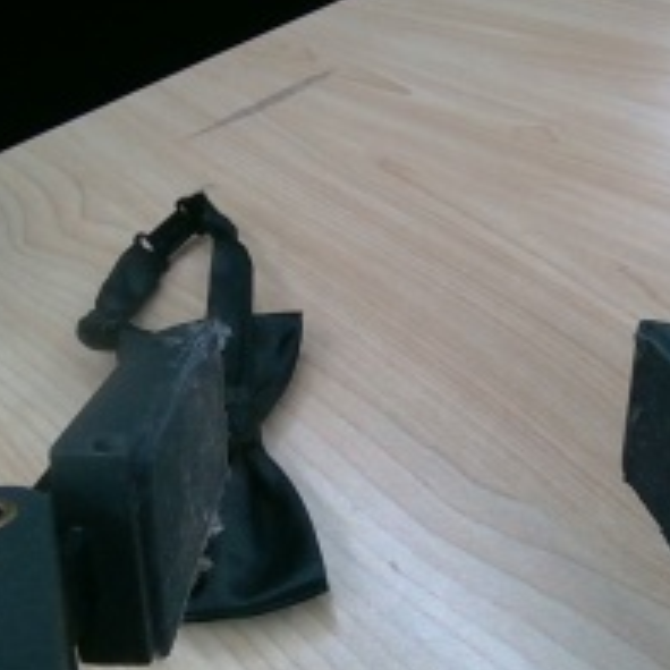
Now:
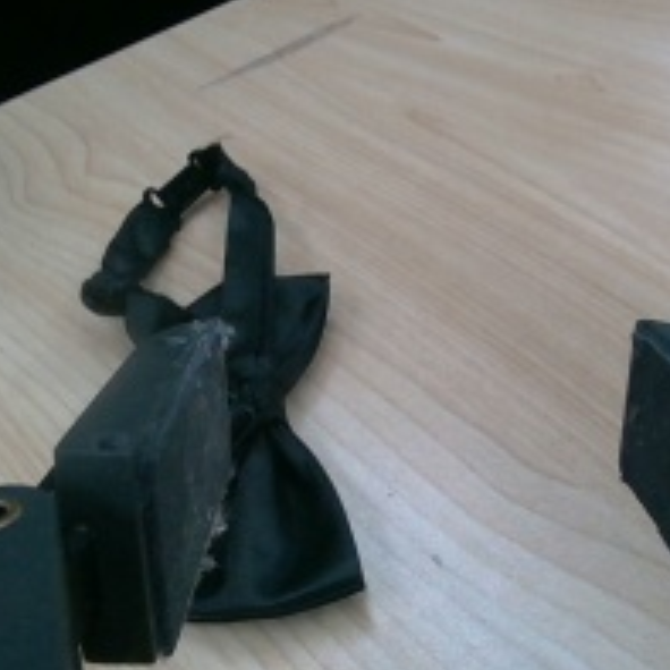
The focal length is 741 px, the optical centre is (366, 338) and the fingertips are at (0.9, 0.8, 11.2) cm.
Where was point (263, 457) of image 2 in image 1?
[240, 476]
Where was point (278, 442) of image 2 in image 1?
[253, 463]
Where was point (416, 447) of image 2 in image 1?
[378, 466]
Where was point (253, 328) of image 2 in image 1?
[233, 362]
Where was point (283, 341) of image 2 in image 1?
[260, 373]
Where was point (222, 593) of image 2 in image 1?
[203, 595]
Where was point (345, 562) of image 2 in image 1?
[310, 567]
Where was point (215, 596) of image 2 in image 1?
[197, 598]
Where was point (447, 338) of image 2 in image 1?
[407, 369]
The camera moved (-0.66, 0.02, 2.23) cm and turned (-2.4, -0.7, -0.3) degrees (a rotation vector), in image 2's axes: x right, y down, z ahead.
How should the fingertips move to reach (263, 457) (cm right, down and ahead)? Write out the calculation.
Match in image 1: (240, 476)
Lens distortion: small
Corrected for the turn = (240, 476) rotated by (2.4, 0.7, 0.3) degrees = (249, 443)
Parallax in x = 249 - 263 = -14 px
Pixels from centre = 249 - 366 = -117 px
Depth = (focal length * move right - pixels from centre * move ahead) / parallax = (741 * (-0.66) - (-117) * 2.23) / (-14) = (-489.06 - (-260.91)) / (-14) = -228.15 / (-14) = 16.3 cm
Right of the camera = (x - centre x) * depth / focal length = (263 - 366) * 16.3 / 741 = -2.3 cm
Down from the camera = (y - centre y) * depth / focal length = (457 - 338) * 16.3 / 741 = 2.6 cm
From the fingertips = (right, down, depth) - fingertips = (-2.3, 2.6, 16.3) - (0.9, 0.8, 11.2) = (-3.2, 1.8, 5.1) cm
Between the fingers? no
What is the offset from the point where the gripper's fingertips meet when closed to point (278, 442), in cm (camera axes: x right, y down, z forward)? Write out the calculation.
Match in image 1: (253, 463)
Lens distortion: small
Corrected for the turn = (253, 463) rotated by (2.4, 0.7, 0.3) degrees = (262, 431)
Parallax in x = 262 - 278 = -16 px
Pixels from centre = 262 - 366 = -104 px
Depth = (focal length * move right - pixels from centre * move ahead) / parallax = (741 * (-0.66) - (-104) * 2.23) / (-16) = (-489.06 - (-231.92)) / (-16) = -257.14 / (-16) = 16.1 cm
Right of the camera = (x - centre x) * depth / focal length = (278 - 366) * 16.1 / 741 = -1.9 cm
Down from the camera = (y - centre y) * depth / focal length = (442 - 338) * 16.1 / 741 = 2.3 cm
From the fingertips = (right, down, depth) - fingertips = (-1.9, 2.3, 16.1) - (0.9, 0.8, 11.2) = (-2.8, 1.5, 4.9) cm
Between the fingers? no
